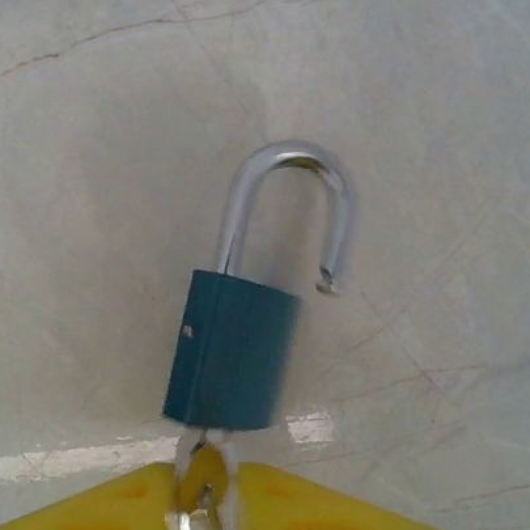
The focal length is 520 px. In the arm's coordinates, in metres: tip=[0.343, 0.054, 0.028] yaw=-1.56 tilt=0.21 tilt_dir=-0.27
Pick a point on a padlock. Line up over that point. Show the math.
Padlock: pixel (237, 323)
Going straight down, the gripper lands at: (204, 476)
Offset right in the image ~ 0.006 m
Offset up in the image ~ 0.030 m
Image right, in the arm's axes = (cos(yaw), sin(yaw)) = (cos(-1.56), sin(-1.56)) = (0.011, -1.000)
Image up, in the arm's axes = (-sin(yaw), cos(yaw)) = (1.000, 0.011)
Move = offset right * image right + offset up * image up = 0.006 * (0.011, -1.000) + 0.030 * (1.000, 0.011) = (0.030, -0.006) m
Target = tip + move = (0.343, 0.054) + (0.030, -0.006) = (0.373, 0.048) m
Length of the move = sqrt(0.030**2 + (-0.006)**2) = 0.031 m
Lined up already (within 0.02 m)? 0.031 >= 0.02, so no
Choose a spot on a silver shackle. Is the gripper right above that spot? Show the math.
Silver shackle: pixel (292, 153)
Going straight down, the gripper lands at: (204, 476)
Offset right in the image ~ 0.018 m
Offset up in the image ~ 0.059 m
Image right, in the arm's axes = (cos(yaw), sin(yaw)) = (cos(-1.56), sin(-1.56)) = (0.011, -1.000)
Image up, in the arm's axes = (-sin(yaw), cos(yaw)) = (1.000, 0.011)
Move = offset right * image right + offset up * image up = 0.018 * (0.011, -1.000) + 0.059 * (1.000, 0.011) = (0.059, -0.017) m
Target = tip + move = (0.343, 0.054) + (0.059, -0.017) = (0.402, 0.037) m
Length of the move = sqrt(0.059**2 + (-0.017)**2) = 0.061 m
Lined up (within 0.02 m)? 0.061 >= 0.02, so no
